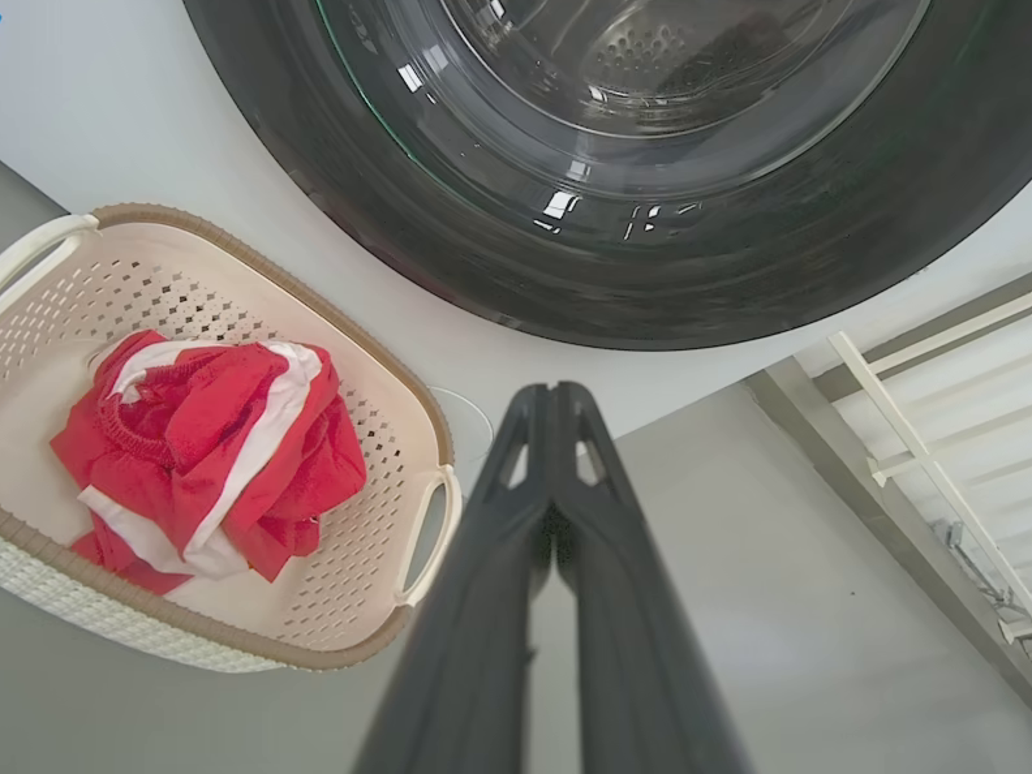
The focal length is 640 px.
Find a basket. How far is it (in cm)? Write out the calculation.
Position in the image: (140, 267)
Edges: (81, 626), (292, 277)
Apparent span = √((292 − 81)² + (626 − 277)²) = 408 px
True span ≈ 24.7 cm
Distance from the camera = focal length × true span / apparent span = 640 × 24.7 / 408 = 38.7 cm
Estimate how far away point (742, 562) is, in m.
1.139
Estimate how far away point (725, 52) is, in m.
0.381
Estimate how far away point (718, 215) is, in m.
0.392
